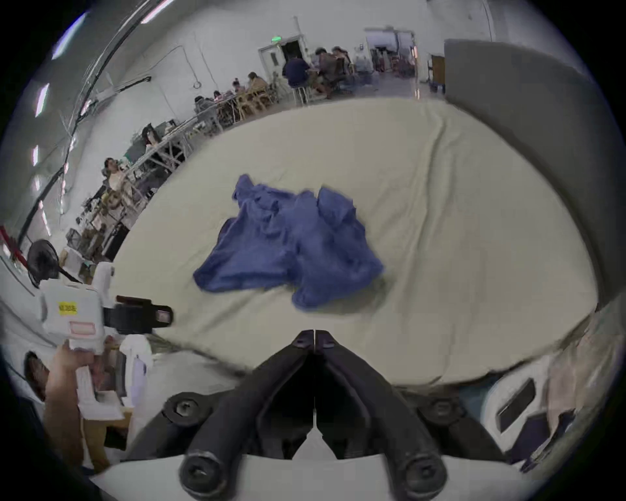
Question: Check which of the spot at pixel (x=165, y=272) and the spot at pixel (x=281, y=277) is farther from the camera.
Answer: The spot at pixel (x=165, y=272)

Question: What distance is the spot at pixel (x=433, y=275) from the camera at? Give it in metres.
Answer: 0.254 metres

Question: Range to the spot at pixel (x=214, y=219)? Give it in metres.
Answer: 0.481 metres

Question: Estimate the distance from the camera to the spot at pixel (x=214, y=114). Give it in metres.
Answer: 2.064 metres

